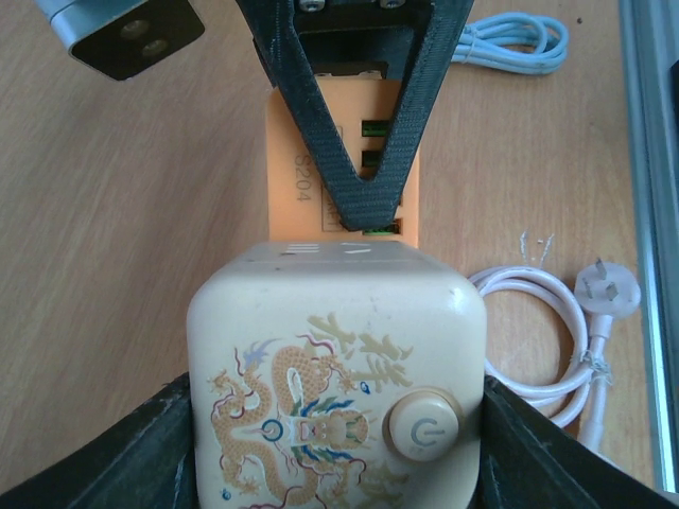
Of the plug at [608, 288] and the strip at [302, 171], nearest the camera position is the strip.
Along the camera's viewing axis, the spot at [38, 456] is 230 millimeters out.
The camera is separated from the spot at [121, 315] by 261 millimeters.
Given the spot at [108, 387] and the spot at [401, 392], the farther one from the lens is the spot at [108, 387].
The direct distance between the strip at [302, 171] and the spot at [666, 140] works out to 364 millimeters.
From where the picture was taken, the spot at [387, 42] is about 133 millimeters away.
The spot at [666, 140] sits 345 millimeters from the camera.
